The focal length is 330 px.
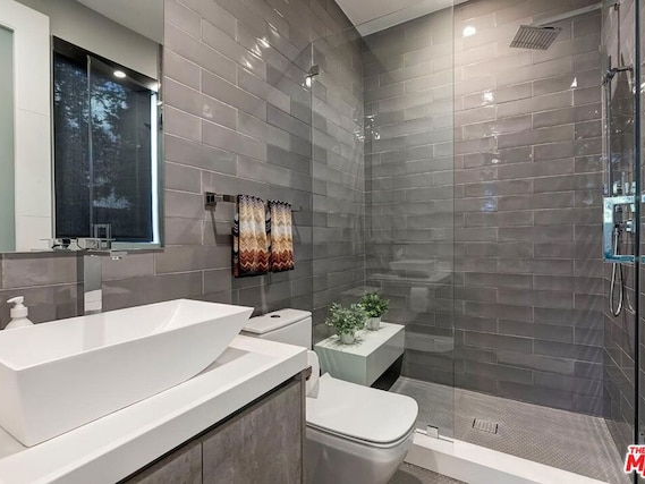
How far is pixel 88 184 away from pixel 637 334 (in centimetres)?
236

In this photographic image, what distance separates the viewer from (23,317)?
34.1 inches

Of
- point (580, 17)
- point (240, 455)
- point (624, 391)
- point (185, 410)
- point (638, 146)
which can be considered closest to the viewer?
point (185, 410)

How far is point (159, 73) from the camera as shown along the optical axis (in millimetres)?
1329

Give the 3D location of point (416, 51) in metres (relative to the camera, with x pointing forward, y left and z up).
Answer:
(2.51, -0.71, 1.44)

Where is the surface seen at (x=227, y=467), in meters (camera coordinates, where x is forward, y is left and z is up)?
(0.76, 0.22, -0.52)

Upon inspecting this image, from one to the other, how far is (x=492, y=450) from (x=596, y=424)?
0.94 m

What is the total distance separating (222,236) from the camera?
1632 millimetres

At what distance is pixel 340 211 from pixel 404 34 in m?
1.43

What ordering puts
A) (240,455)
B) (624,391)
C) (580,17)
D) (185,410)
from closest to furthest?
(185,410)
(240,455)
(624,391)
(580,17)

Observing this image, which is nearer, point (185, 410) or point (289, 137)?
point (185, 410)

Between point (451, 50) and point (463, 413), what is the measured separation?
2.57m

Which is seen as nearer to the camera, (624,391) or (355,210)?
(624,391)

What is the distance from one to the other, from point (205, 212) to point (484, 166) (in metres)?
2.11

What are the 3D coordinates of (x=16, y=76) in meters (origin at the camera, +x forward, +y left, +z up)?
(0.93, 0.88, 0.48)

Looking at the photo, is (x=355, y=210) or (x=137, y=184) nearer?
(x=137, y=184)

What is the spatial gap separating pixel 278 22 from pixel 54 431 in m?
2.22

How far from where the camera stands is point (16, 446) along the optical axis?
0.57 m

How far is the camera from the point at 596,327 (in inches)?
89.9

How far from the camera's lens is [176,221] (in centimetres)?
140

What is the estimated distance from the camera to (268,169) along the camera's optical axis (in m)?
1.94

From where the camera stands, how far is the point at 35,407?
0.56 m

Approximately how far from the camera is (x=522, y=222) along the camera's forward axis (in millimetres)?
2468
